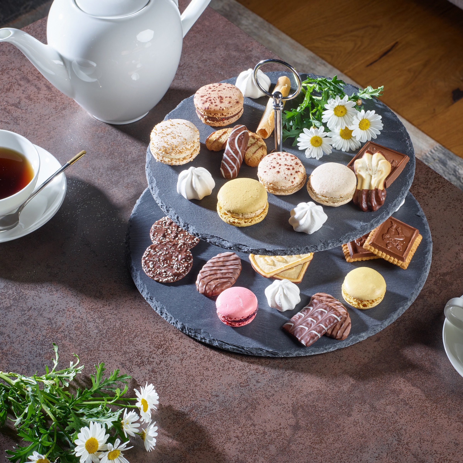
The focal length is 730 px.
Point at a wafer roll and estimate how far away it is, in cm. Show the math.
Pixel: (269, 110)
Edge pixels: (261, 136), (285, 76)
Size in the image = √((285 - 261)² + (136 - 76)²) = 65 px
True size ≈ 6.3 cm
Depth = focal length · true size / size in the image = 730 · 6.3 / 65 = 70.8 cm
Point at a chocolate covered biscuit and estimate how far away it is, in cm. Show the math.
Pixel: (316, 318)
Edge pixels: (292, 335), (340, 302)
Size in the image = √((340 - 292)² + (335 - 302)²) = 58 px
True size ≈ 5.4 cm
Depth = focal length · true size / size in the image = 730 · 5.4 / 58 = 68.0 cm
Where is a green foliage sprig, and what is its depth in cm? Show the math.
Pixel: (318, 102)
Edge pixels: (283, 122), (382, 85)
Size in the image = √((382 - 283)² + (122 - 85)²) = 106 px
True size ≈ 10.1 cm
Depth = focal length · true size / size in the image = 730 · 10.1 / 106 = 69.6 cm
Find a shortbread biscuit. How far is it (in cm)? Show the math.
Pixel: (277, 263)
Edge pixels: (252, 266), (311, 258)
Size in the image = √((311 - 252)² + (266 - 258)²) = 60 px
True size ≈ 5.9 cm
Depth = focal length · true size / size in the image = 730 · 5.9 / 60 = 71.8 cm
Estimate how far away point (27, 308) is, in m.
0.714
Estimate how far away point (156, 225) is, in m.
0.753
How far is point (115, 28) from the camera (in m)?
0.701
